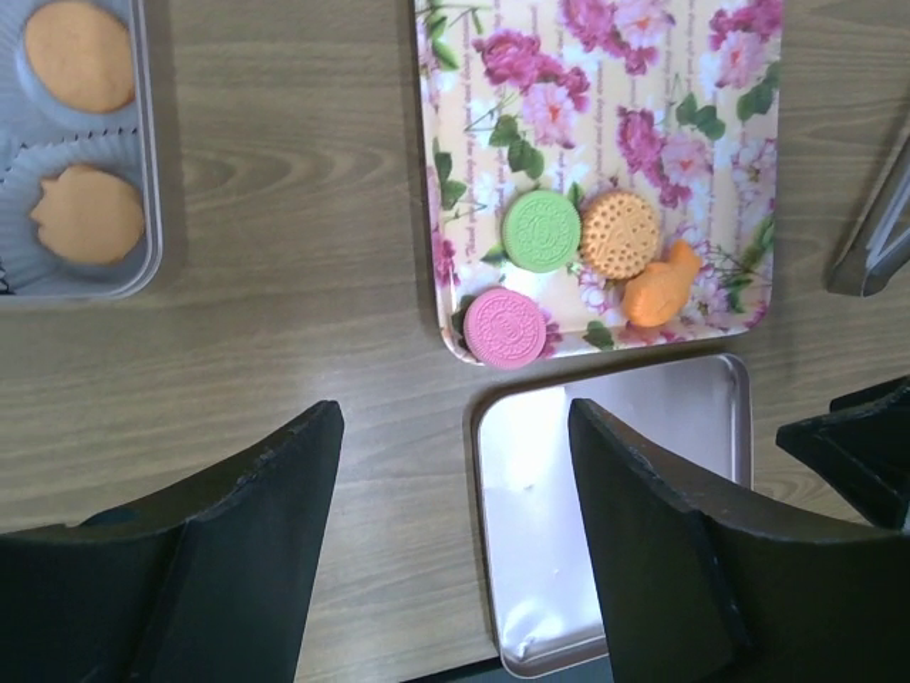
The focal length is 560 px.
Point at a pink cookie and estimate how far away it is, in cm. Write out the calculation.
Position in the image: (504, 323)
Endpoints: (465, 318), (545, 341)
Apparent span = sqrt((545 - 465)^2 + (341 - 318)^2) = 83 px
Actual span ≈ 4.6 cm
Depth = focal length * actual span / apparent span = 560 * 4.6 / 83 = 31.0 cm
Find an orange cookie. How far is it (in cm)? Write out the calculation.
Position in the image: (620, 234)
Endpoints: (620, 191), (620, 278)
Apparent span = 278 - 191 = 87 px
Actual span ≈ 4.8 cm
Depth = focal length * actual span / apparent span = 560 * 4.8 / 87 = 30.9 cm
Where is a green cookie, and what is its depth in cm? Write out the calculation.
Position in the image: (542, 228)
Endpoints: (541, 191), (541, 272)
Apparent span = 272 - 191 = 81 px
Actual span ≈ 4.3 cm
Depth = focal length * actual span / apparent span = 560 * 4.3 / 81 = 29.7 cm
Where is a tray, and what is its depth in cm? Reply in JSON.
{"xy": [576, 98], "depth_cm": 30.1}
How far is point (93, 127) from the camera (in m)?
0.241
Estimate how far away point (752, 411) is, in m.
0.376
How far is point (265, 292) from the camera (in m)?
0.277
